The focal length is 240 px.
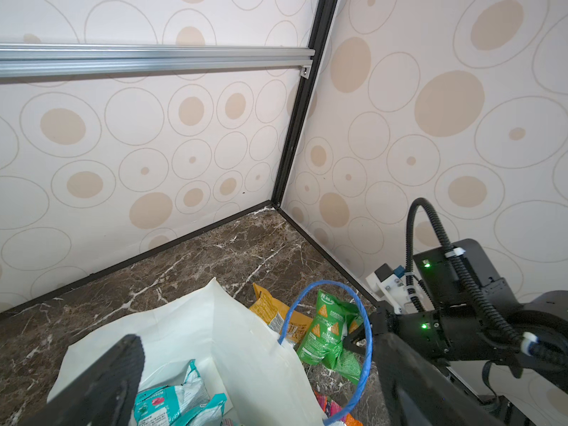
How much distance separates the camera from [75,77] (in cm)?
32.9

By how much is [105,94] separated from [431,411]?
0.51 m

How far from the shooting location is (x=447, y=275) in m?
0.30

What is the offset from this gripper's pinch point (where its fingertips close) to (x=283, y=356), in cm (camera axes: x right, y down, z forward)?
(0.9, 9.7, 17.0)

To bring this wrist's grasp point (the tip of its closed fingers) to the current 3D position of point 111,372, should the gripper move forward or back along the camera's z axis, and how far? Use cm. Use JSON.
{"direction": "back", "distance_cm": 2.4}

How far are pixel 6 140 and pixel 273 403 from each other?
1.725 feet

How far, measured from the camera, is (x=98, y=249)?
51.9 centimetres

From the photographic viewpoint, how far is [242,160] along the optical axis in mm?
683

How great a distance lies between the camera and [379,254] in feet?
2.23

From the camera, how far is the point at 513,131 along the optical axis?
42.9 cm

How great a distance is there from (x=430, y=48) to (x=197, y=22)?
0.42 meters

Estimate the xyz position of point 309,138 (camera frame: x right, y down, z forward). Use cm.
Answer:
(7.1, -21.0, 72.9)

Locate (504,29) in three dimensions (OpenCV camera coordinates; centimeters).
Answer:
(33.1, -26.1, 39.9)

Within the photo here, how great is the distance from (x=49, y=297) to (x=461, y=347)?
28.61 inches

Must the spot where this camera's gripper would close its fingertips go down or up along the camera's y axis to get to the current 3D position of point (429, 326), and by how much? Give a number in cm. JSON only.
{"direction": "down", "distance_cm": 8.3}

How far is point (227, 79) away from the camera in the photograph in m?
0.51

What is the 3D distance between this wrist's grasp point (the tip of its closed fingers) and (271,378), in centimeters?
25.7

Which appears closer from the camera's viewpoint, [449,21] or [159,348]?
[159,348]

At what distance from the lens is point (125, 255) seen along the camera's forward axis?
1.891ft

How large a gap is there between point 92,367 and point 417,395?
0.328ft

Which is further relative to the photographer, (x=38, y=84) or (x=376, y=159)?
(x=376, y=159)

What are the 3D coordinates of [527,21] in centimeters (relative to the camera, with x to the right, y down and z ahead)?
(34.7, -25.8, 38.2)

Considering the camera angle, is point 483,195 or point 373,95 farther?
point 373,95

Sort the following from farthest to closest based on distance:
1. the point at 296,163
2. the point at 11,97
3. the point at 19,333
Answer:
the point at 296,163 → the point at 19,333 → the point at 11,97

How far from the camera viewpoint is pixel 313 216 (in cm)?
81.1

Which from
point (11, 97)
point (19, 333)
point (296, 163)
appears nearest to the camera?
point (11, 97)

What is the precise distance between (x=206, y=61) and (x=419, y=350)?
0.55m
